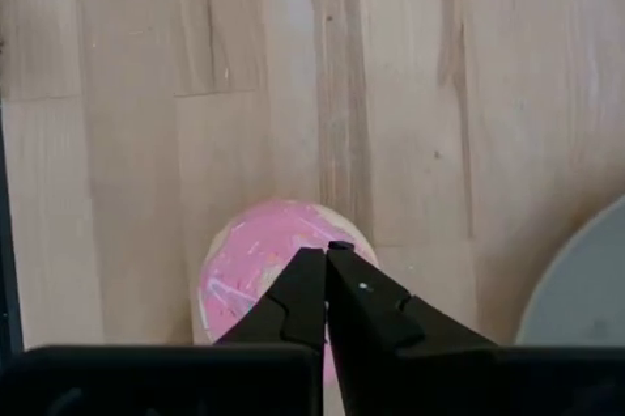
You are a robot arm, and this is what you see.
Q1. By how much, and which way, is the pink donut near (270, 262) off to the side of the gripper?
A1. 0.016 m left

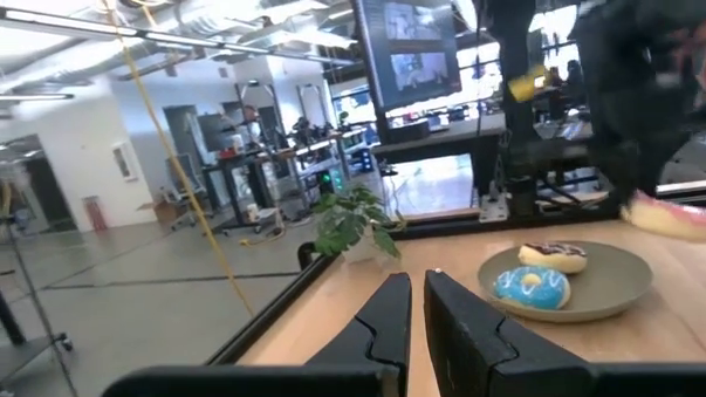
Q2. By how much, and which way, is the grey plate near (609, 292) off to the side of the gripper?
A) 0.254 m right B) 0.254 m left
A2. A)

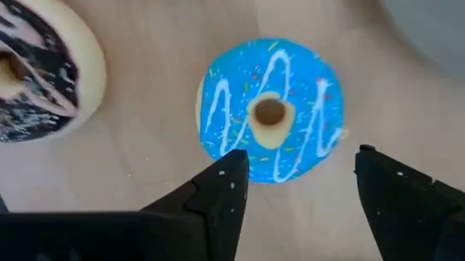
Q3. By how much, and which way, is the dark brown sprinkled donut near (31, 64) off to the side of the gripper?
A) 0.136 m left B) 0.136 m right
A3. A)

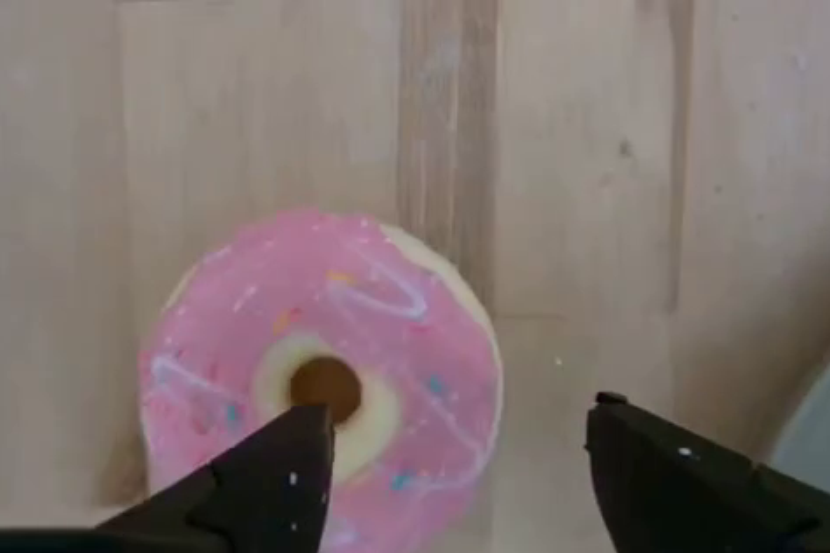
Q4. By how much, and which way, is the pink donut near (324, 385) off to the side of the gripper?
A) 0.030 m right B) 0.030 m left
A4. B)

